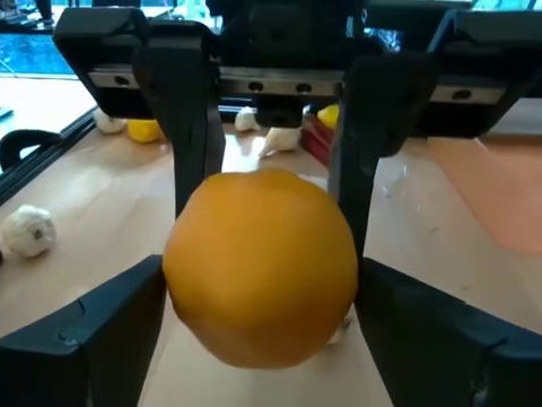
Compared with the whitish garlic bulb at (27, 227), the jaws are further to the right in the image.
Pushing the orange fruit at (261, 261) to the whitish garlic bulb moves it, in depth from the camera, farther
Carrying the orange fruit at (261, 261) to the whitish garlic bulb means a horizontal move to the left in the frame.
